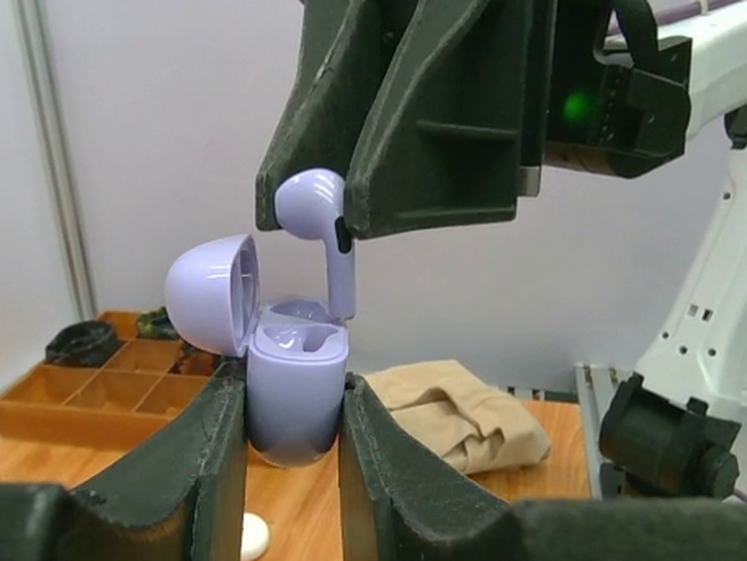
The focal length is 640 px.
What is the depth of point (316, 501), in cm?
61.4
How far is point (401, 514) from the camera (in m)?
0.07
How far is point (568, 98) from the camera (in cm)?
28.1
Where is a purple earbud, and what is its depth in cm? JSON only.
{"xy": [309, 200], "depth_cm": 13.1}
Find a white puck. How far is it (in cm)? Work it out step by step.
Pixel: (255, 522)
Edge pixels: (254, 560), (256, 516)
Span in pixels = √((256 − 254)² + (560 − 516)²) = 44 px
Actual span ≈ 3.7 cm
Depth = focal length × actual span / span in pixels = 640 × 3.7 / 44 = 53.8 cm
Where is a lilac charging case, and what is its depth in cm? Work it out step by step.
Pixel: (291, 342)
Edge pixels: (205, 244), (334, 439)
Span in pixels = √((334 − 205)² + (439 − 244)²) = 234 px
Actual span ≈ 4.7 cm
Depth = focal length × actual span / span in pixels = 640 × 4.7 / 234 = 12.9 cm
